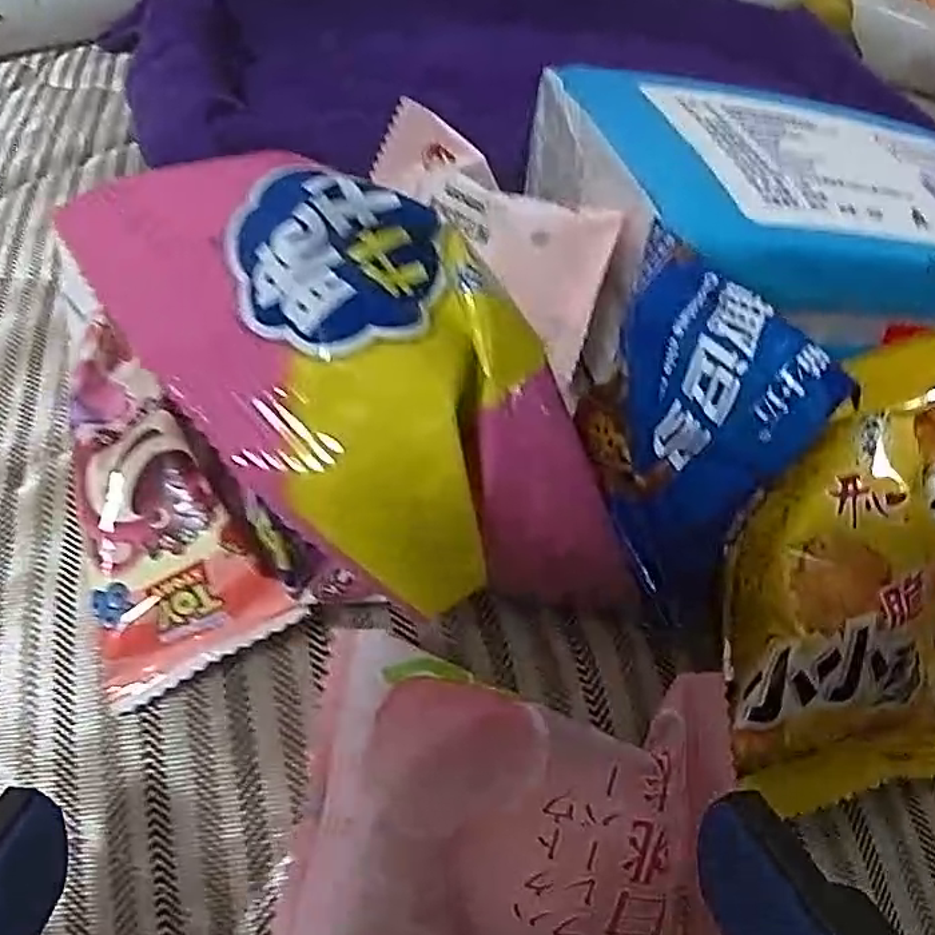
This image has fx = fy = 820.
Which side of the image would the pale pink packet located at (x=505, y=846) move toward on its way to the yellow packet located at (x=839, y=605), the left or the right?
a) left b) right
b)
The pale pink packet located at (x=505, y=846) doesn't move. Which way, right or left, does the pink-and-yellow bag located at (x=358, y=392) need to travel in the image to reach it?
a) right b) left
a)
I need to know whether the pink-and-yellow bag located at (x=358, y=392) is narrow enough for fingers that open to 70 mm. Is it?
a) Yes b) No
a)
